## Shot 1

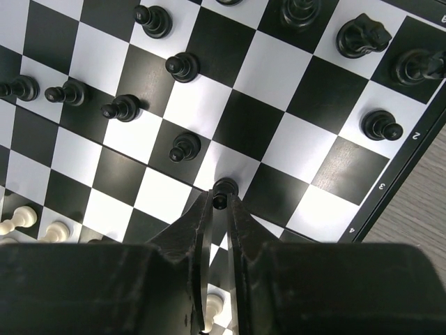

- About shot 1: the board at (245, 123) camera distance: 15.2 centimetres
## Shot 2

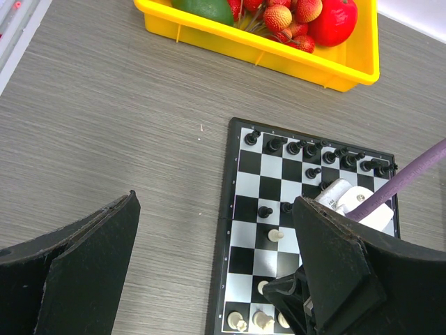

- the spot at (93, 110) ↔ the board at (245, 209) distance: 23.1 centimetres
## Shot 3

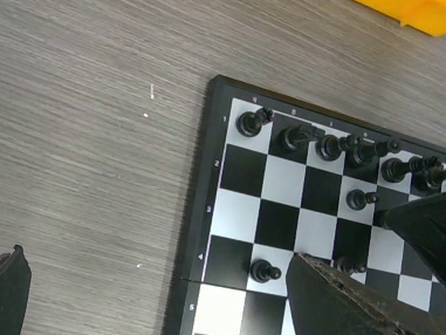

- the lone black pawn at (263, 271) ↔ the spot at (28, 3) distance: 23.2 centimetres
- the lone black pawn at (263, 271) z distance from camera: 30.5 centimetres
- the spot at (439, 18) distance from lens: 39.3 centimetres
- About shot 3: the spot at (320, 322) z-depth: 12.1 centimetres
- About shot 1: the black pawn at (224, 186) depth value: 16.0 centimetres
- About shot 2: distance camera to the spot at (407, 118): 49.3 centimetres
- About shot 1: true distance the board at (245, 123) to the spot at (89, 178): 10.9 centimetres
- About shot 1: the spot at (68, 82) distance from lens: 15.5 centimetres
